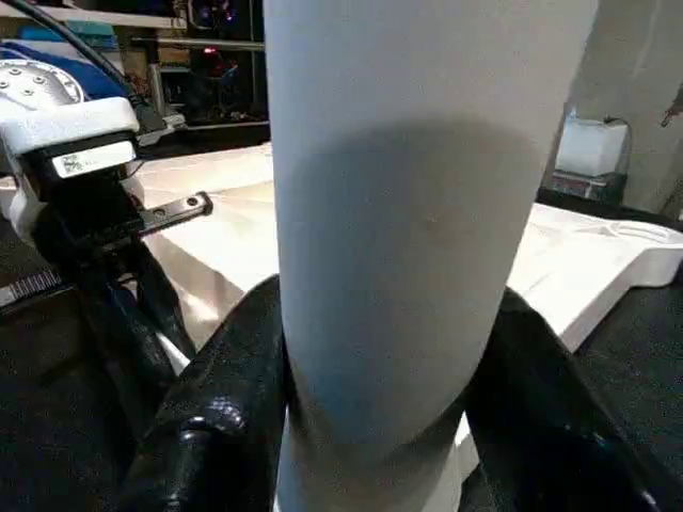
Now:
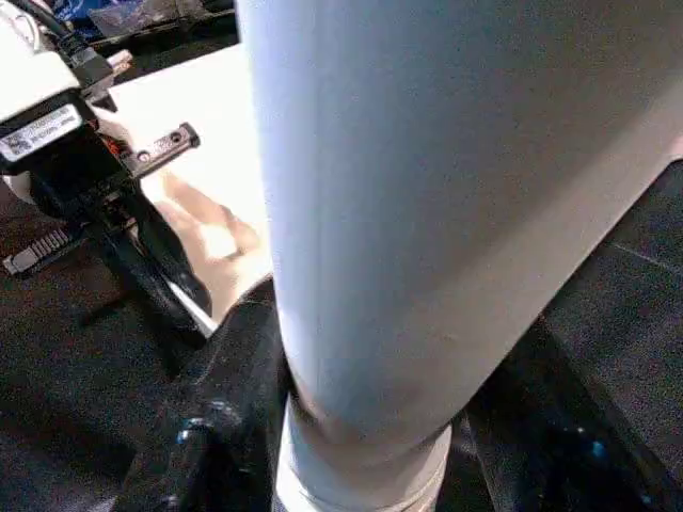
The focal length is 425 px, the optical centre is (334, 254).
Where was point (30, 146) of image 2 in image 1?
[82, 168]
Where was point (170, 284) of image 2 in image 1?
[159, 335]
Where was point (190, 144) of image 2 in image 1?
[203, 211]
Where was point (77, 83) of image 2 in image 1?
[137, 127]
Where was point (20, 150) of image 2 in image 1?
[72, 170]
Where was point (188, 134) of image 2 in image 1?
[203, 201]
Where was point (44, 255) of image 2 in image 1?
[25, 295]
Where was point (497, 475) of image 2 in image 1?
on the gripper
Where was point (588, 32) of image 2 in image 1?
out of view
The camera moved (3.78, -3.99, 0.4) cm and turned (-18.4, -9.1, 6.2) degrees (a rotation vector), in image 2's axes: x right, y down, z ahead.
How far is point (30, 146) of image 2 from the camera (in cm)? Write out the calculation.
In image 1: (82, 168)
Lens distortion: small
Without the rotation = (82, 168) rotated by (18.4, 9.1, -6.2) degrees = (129, 52)
Parallax in x = 129 - 30 = 99 px
Pixels from centre = 129 - 334 = -205 px
Depth = (focal length · move right - pixels from centre · move ahead) / parallax = (425 · 3.78 - (-205) · 0.4) / 99 = (1606.5 - (-82)) / 99 = 1688.5 / 99 = 17.1 cm
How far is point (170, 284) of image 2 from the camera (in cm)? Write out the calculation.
In image 1: (159, 335)
Lens distortion: small
Without the rotation = (159, 335) rotated by (18.4, 9.1, -6.2) degrees = (238, 210)
Parallax in y = 210 - 284 = -74 px
Pixels from centre = 210 - 254 = -44 px
Depth = (focal length · move down - pixels from centre · move ahead) / parallax = (425 · (-3.99) - (-44) · 0.4) / (-74) = (-1695.75 - (-17.6)) / (-74) = -1678.15 / (-74) = 22.7 cm
